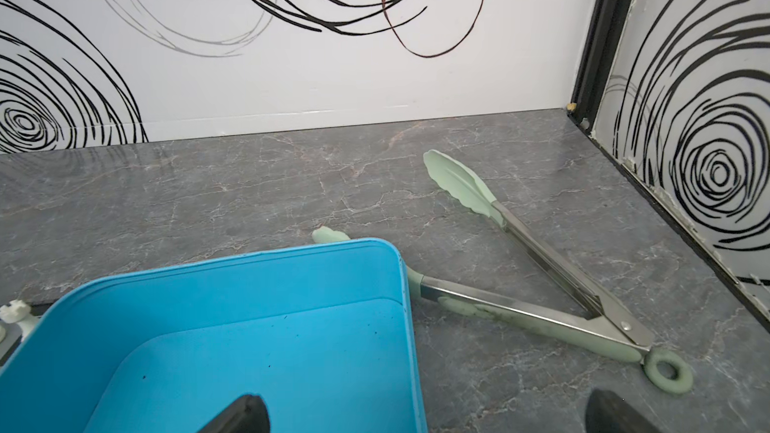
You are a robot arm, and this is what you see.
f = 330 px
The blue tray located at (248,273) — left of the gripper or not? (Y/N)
Y.
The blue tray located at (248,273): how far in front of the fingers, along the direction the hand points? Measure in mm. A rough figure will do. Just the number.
101
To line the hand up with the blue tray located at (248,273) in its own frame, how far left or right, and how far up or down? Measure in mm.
102 to the left / 28 down
